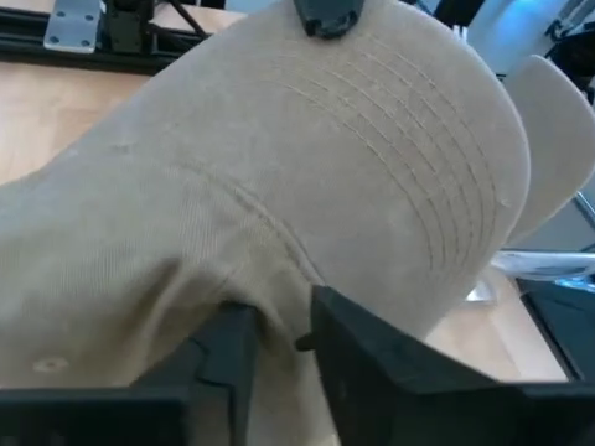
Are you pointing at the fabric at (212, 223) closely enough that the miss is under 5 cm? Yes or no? yes
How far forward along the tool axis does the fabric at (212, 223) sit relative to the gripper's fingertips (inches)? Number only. 0.3
